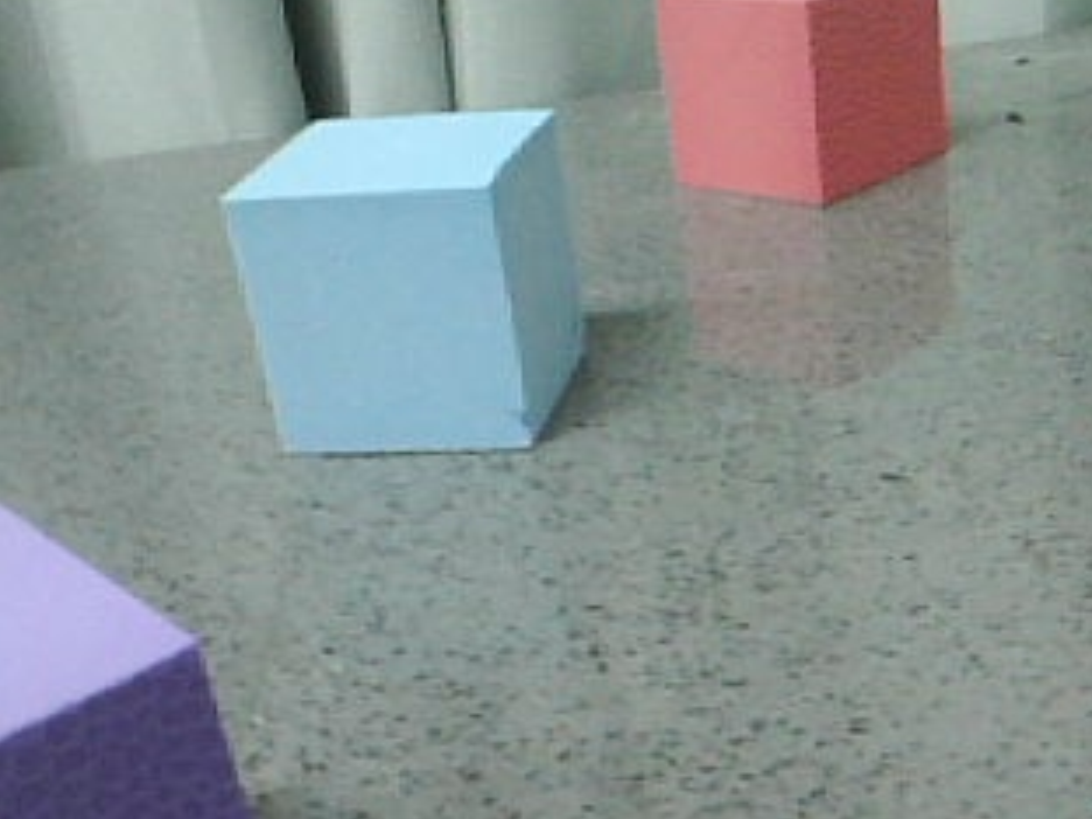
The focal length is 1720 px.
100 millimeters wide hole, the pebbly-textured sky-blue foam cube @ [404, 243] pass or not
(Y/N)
Y
